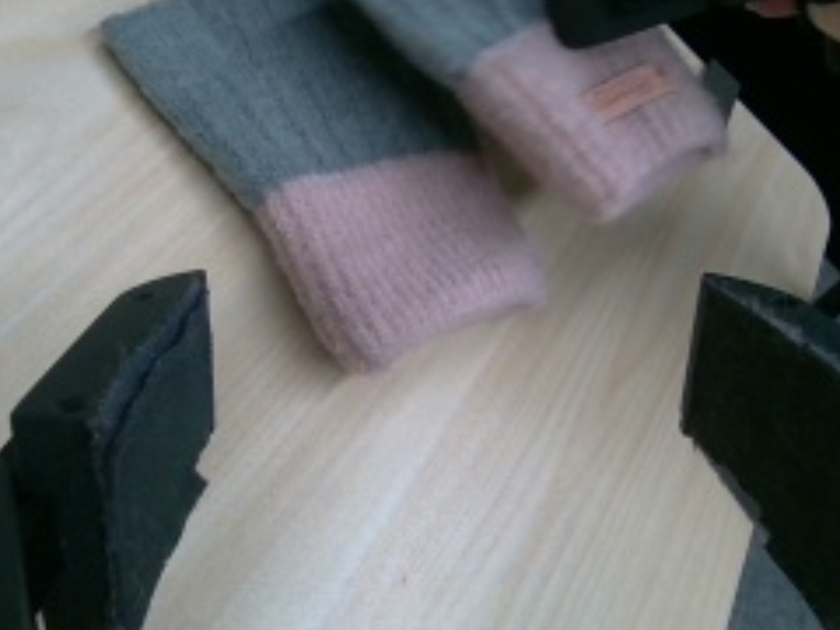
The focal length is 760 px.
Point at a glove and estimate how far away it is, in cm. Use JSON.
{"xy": [330, 138], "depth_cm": 20.9}
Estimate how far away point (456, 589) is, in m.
0.18
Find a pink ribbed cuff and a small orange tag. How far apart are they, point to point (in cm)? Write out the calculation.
Pink ribbed cuff: pixel (603, 113), depth ≈ 20.5 cm
Small orange tag: pixel (638, 85), depth ≈ 21.3 cm
Offset across the image ≈ 1.6 cm
Depth offset = 21.3 - 20.5 = 0.8 cm
Total distance = √(offset across the image² + depth offset²) = √(1.6² + 0.8²) = 1.8 cm
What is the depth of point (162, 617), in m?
0.15
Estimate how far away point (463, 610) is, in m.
0.18
